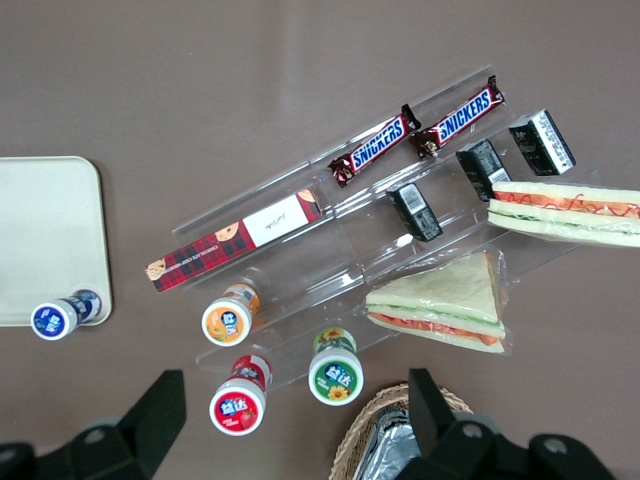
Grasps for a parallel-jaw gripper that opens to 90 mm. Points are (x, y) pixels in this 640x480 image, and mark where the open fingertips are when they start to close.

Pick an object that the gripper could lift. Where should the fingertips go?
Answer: [[368, 128], [378, 168]]

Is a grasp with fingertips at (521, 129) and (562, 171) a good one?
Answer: No

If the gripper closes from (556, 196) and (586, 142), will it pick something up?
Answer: No

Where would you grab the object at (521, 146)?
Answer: [[512, 157], [564, 131]]

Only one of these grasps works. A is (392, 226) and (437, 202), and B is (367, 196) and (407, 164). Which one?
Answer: A

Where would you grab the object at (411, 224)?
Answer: [[393, 222], [430, 199]]

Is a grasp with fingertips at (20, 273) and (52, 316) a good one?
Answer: No

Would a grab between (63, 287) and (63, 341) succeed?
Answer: Yes

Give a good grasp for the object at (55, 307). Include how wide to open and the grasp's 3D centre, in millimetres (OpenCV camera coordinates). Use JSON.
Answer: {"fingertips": [[52, 293], [76, 337]], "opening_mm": 74, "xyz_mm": [-384, 111, 563]}

